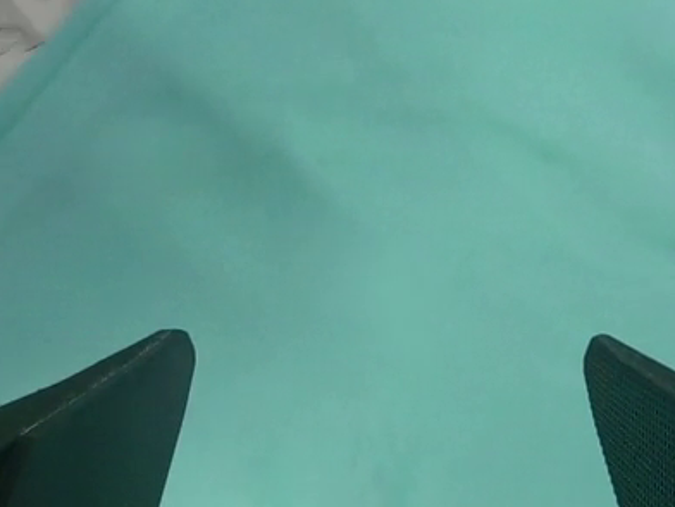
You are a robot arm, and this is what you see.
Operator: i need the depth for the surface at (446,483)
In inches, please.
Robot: 11.3 inches
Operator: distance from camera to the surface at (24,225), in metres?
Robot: 0.219 metres
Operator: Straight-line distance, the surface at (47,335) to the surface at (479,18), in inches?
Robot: 7.4 inches
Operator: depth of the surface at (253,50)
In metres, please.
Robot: 0.229 metres
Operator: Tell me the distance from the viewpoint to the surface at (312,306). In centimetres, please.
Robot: 25.3 centimetres
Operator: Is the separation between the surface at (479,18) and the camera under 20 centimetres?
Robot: Nope
